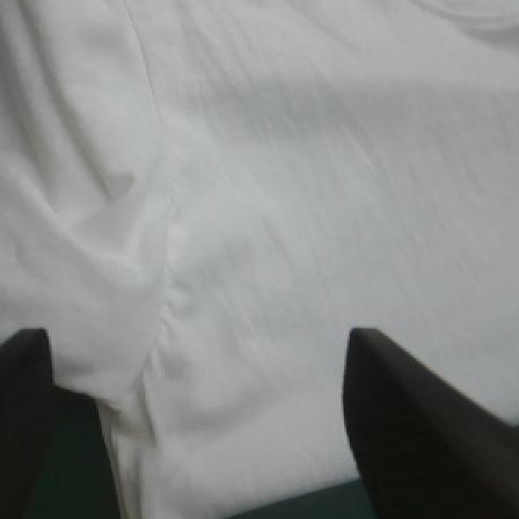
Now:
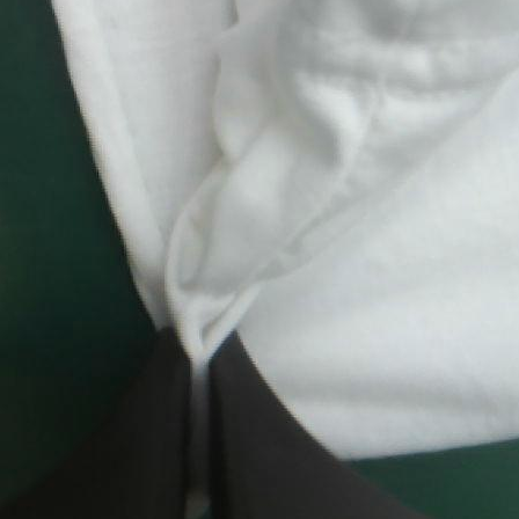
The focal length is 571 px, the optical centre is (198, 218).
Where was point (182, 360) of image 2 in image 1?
on the gripper
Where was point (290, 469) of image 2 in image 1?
on the gripper
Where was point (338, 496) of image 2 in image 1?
on the gripper
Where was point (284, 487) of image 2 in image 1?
on the gripper
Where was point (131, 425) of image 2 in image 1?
on the gripper
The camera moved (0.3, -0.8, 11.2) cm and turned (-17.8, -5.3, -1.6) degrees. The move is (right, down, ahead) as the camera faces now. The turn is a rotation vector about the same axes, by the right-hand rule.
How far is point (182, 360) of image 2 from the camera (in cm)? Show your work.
Match in image 1: it moves with the camera, so can't triangulate
Estimated depth: about 10.0 cm
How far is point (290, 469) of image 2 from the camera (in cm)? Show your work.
Match in image 1: it moves with the camera, so can't triangulate
Estimated depth: about 6.9 cm
